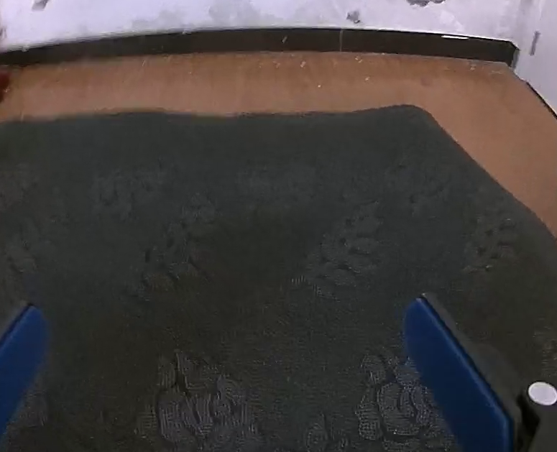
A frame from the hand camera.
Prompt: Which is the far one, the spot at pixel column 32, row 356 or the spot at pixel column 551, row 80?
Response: the spot at pixel column 551, row 80

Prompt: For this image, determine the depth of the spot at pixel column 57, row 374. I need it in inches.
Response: approx. 12.3in

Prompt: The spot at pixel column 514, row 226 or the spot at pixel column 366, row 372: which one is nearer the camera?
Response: the spot at pixel column 366, row 372

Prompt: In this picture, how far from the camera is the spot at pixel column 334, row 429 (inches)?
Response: approx. 11.8in

